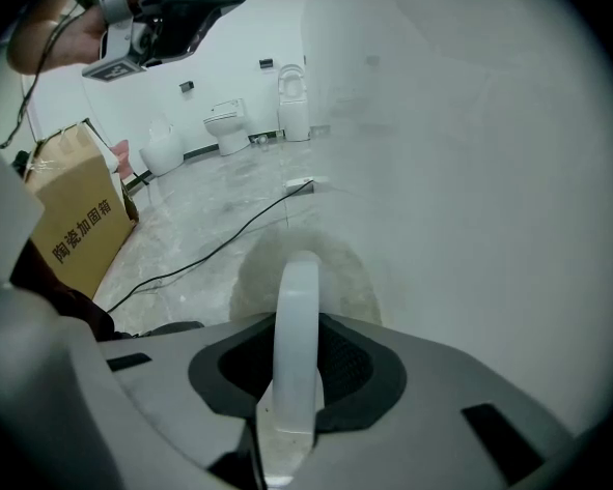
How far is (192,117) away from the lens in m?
1.629

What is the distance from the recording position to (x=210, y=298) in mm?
335

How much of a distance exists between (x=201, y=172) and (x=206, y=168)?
0.100m

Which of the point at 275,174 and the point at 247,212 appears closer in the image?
the point at 247,212

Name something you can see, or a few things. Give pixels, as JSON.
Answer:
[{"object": "bathtub", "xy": [465, 183]}]

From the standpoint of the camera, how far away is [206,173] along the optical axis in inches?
42.87

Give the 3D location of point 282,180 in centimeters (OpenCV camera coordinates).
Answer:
(-12.1, -33.0, 76.2)

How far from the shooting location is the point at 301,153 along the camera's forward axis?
1.140 m

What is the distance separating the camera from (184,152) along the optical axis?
196.9 centimetres

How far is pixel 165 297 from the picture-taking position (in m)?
0.331

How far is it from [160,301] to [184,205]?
0.597 m

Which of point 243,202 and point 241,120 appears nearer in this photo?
point 243,202

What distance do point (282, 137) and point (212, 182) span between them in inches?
58.63

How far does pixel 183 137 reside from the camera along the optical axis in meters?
1.795

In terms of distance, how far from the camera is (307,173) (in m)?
0.806

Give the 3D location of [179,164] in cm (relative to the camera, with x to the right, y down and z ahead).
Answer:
(-188.7, -119.5, 178.0)

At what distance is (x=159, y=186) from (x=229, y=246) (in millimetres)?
1490

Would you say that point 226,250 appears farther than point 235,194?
No
